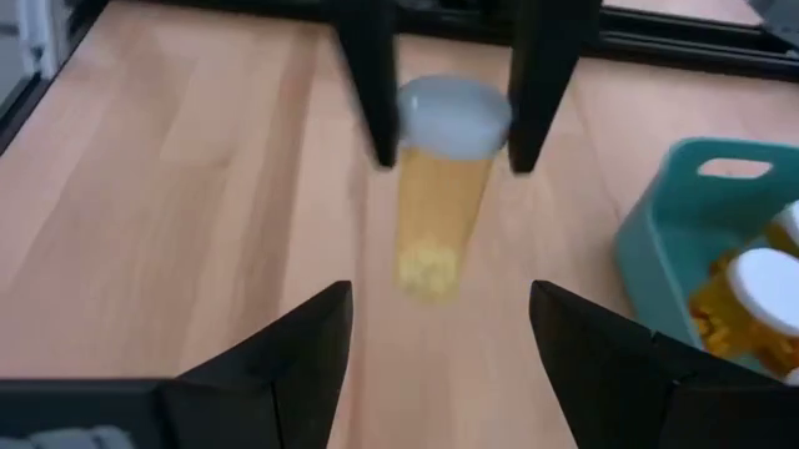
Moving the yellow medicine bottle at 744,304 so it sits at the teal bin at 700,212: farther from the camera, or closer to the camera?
farther
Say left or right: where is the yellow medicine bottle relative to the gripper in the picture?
right
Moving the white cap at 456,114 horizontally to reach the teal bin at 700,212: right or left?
right
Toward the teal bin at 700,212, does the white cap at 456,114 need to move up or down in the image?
down
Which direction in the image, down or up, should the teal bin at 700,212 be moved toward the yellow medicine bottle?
down
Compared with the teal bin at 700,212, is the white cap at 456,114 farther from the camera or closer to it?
closer
